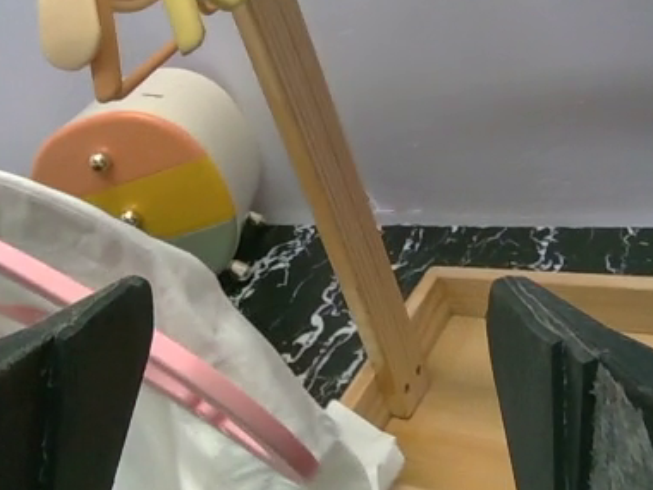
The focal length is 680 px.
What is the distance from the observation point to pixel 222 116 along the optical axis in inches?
32.28

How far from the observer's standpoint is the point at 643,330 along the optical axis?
0.523 metres

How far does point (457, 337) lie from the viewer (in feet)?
1.983

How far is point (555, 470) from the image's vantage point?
107 millimetres

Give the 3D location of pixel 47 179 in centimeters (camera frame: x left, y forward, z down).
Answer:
(31.1, 76.4, -7.4)

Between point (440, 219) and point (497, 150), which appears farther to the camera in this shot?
point (440, 219)

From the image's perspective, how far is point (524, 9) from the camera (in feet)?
1.991

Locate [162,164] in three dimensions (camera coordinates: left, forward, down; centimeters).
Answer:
(17.8, 74.0, -8.8)

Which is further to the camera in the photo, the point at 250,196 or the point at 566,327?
the point at 250,196

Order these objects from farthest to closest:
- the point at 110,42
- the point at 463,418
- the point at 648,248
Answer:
the point at 648,248 → the point at 463,418 → the point at 110,42

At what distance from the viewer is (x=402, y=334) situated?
1.759ft

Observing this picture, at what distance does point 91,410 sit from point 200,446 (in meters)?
0.183

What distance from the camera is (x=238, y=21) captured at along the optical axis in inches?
15.88

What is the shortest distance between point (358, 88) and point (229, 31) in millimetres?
185

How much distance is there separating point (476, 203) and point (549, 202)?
0.085 meters

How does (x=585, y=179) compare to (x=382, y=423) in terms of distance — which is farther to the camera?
(x=585, y=179)

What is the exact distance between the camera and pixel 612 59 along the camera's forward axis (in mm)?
590

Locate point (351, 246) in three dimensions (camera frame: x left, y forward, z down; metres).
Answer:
(-0.018, 0.479, 0.001)

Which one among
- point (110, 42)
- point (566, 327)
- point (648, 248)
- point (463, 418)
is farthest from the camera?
point (648, 248)

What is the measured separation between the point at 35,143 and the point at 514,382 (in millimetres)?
901

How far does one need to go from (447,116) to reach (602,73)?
0.556 feet

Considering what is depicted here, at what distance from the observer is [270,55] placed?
413 mm

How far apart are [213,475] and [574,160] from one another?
0.515 m
